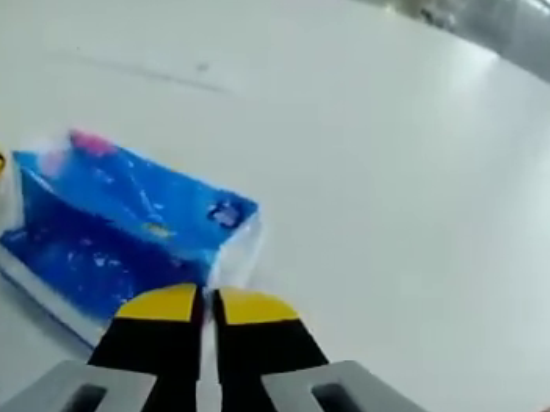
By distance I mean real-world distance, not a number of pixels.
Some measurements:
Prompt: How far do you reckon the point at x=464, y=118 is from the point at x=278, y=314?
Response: 44.3 centimeters

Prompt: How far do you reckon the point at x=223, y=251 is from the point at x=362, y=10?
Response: 77.2 centimeters

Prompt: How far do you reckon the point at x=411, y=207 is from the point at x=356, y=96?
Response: 17.1 centimeters

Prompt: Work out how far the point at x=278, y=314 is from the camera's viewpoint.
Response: 9.8 centimeters

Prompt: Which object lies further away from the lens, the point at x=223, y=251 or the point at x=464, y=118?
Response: the point at x=464, y=118

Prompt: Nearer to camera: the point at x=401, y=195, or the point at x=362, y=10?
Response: the point at x=401, y=195

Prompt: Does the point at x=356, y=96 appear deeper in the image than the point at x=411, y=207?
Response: yes

